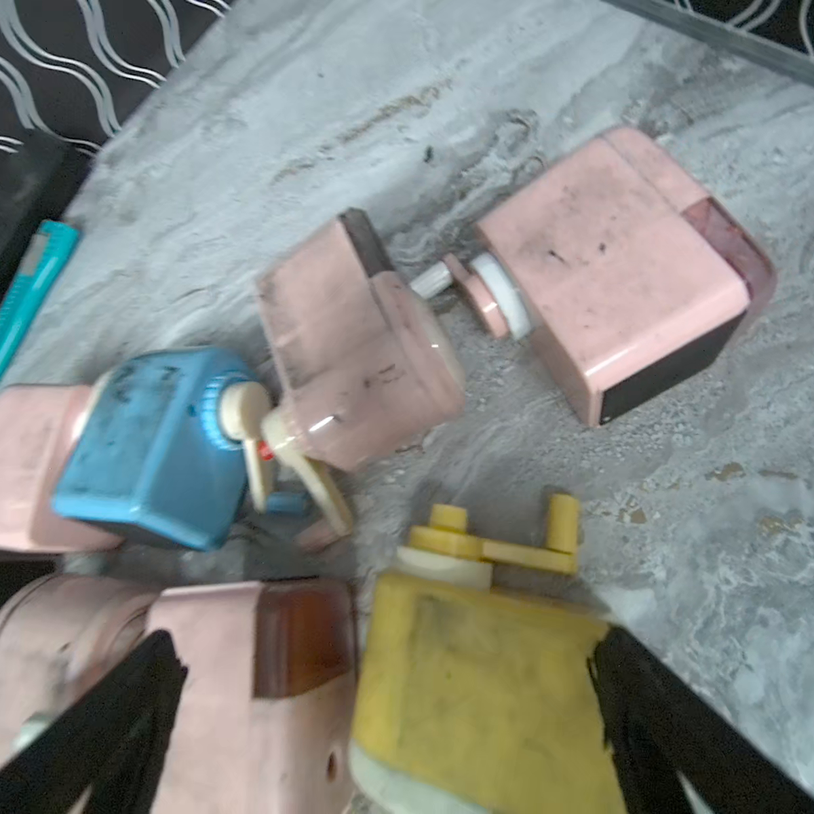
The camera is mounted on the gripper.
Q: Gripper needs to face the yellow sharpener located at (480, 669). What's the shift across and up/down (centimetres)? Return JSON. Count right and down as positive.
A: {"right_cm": 2.4, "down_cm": 3.6}
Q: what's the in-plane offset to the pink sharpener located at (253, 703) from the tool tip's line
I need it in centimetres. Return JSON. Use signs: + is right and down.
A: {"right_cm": -4.7, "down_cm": 5.8}
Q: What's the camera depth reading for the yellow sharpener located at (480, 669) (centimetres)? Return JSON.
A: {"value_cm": 13.2}
